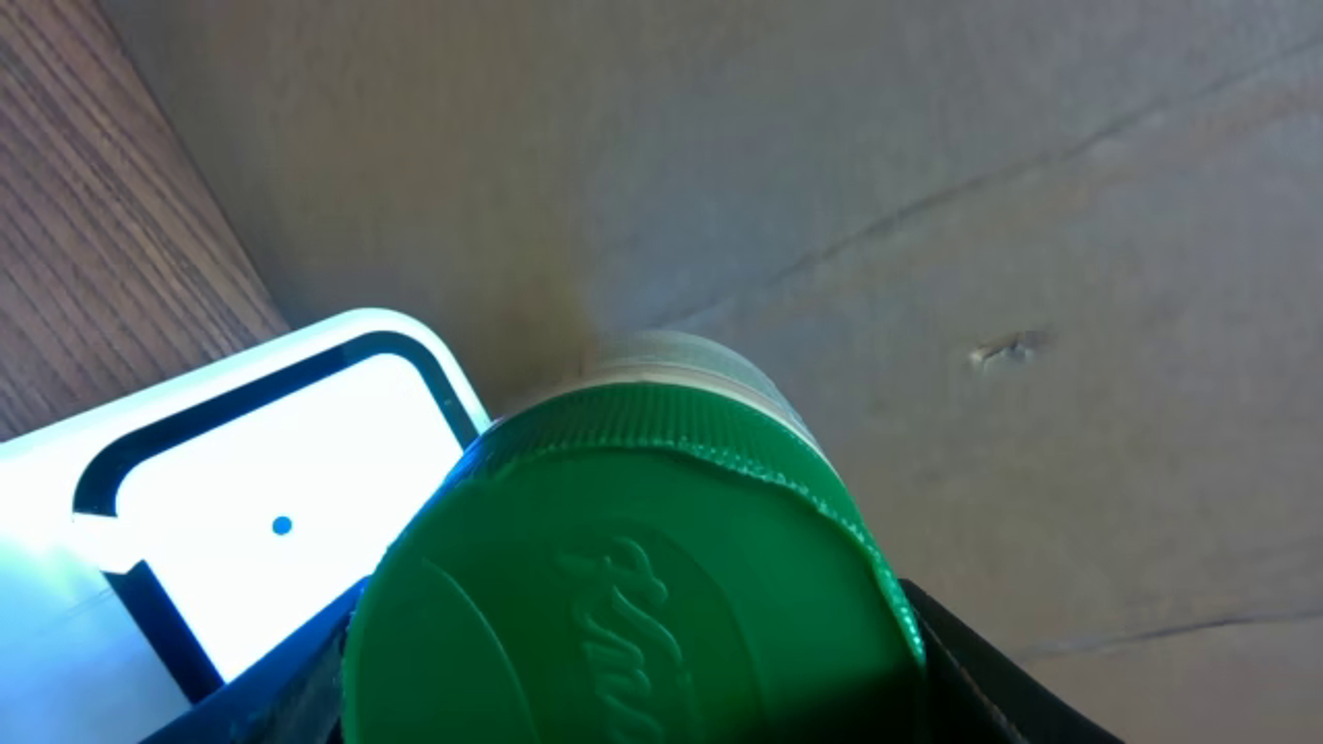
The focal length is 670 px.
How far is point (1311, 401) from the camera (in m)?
0.162
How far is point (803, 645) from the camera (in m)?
0.069
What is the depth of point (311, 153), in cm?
23.8
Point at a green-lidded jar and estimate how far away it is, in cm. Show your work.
Location: (635, 590)
Edges: (399, 538), (868, 536)
Span in pixels = √((868 − 399)² + (538 − 536)²) = 469 px
True span ≈ 4.8 cm
Depth = focal length × true span / span in pixels = 670 × 4.8 / 469 = 6.9 cm
